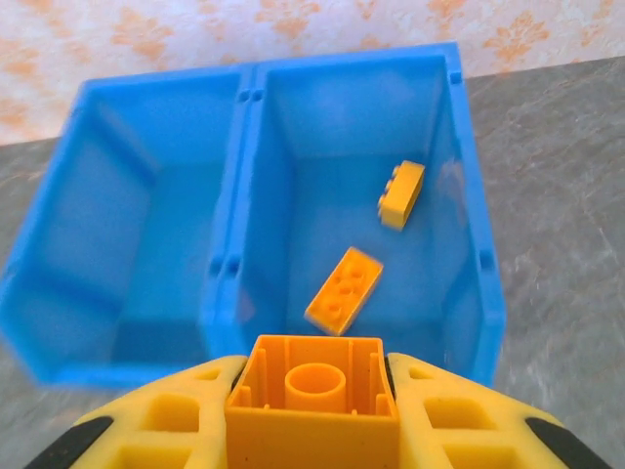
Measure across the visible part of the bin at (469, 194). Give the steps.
True size ≈ 30.2 cm
Opposite edges: (27, 217), (488, 214)
Apparent size = √((488 − 27)² + (217 − 214)²) = 461 px
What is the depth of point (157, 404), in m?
0.066
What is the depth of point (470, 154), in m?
0.234
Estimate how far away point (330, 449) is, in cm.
6.1
